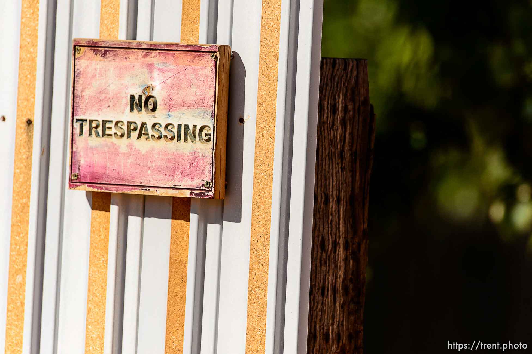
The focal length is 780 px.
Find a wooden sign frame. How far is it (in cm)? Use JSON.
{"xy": [217, 126], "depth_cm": 122.2}
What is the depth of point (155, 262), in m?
1.27
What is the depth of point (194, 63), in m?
1.22
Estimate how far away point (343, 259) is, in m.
1.39
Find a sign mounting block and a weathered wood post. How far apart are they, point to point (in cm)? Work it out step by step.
Sign mounting block: pixel (149, 117), depth ≈ 123.2 cm
Weathered wood post: pixel (341, 207), depth ≈ 139.0 cm
Gap in the image plane ≈ 35.3 cm
Depth gap = 139.0 - 123.2 = 15.8 cm
Total distance = √(gap in the image plane² + depth gap²) = √(35.3² + 15.8²) = 38.7 cm
